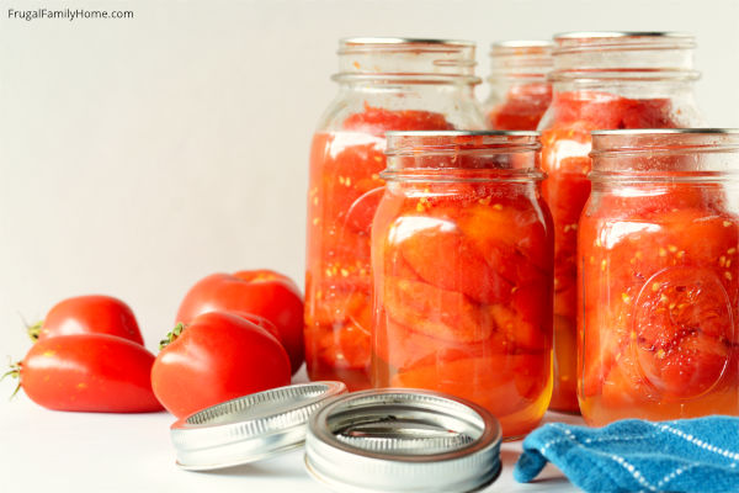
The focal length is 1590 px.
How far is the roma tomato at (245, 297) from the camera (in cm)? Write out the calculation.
Endpoints: (181, 301), (304, 356)
Physical size: about 7.0 cm
Size in pixels = sqrt((304 - 181)^2 + (356 - 301)^2) = 135 px
Distance from the camera = focal length * physical size / size in pixels = 1590 * 7.0 / 135 = 82.4 cm
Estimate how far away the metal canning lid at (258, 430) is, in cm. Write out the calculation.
Endpoints: (171, 444), (346, 389)
Physical size: about 7.3 cm
Size in pixels = sqrt((346 - 171)^2 + (444 - 389)^2) = 183 px
Distance from the camera = focal length * physical size / size in pixels = 1590 * 7.3 / 183 = 63.4 cm
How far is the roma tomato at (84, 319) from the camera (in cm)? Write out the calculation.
Endpoints: (40, 327), (142, 335)
Physical size: about 5.2 cm
Size in pixels = sqrt((142 - 40)^2 + (335 - 327)^2) = 102 px
Distance from the camera = focal length * physical size / size in pixels = 1590 * 5.2 / 102 = 81.1 cm
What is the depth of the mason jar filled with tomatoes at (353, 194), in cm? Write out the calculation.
Endpoints: (426, 39), (328, 378)
Physical size: about 16.6 cm
Size in pixels = sqrt((426 - 328)^2 + (378 - 39)^2) = 353 px
Distance from the camera = focal length * physical size / size in pixels = 1590 * 16.6 / 353 = 74.8 cm
